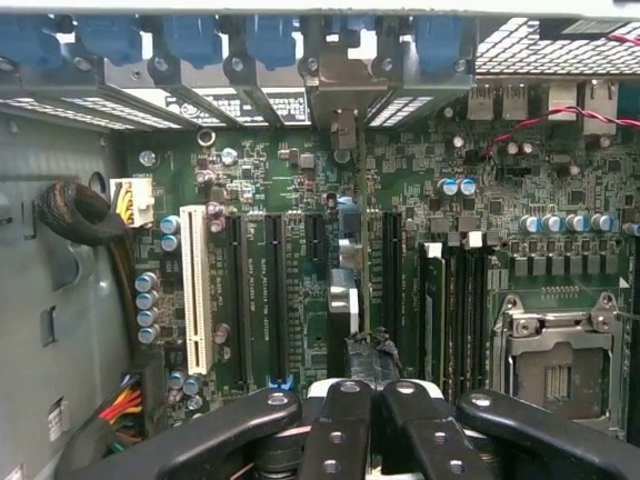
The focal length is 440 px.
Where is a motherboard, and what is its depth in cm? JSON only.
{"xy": [461, 247], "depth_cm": 22.9}
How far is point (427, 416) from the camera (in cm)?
9.4
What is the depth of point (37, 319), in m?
0.16
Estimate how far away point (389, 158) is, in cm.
23.2
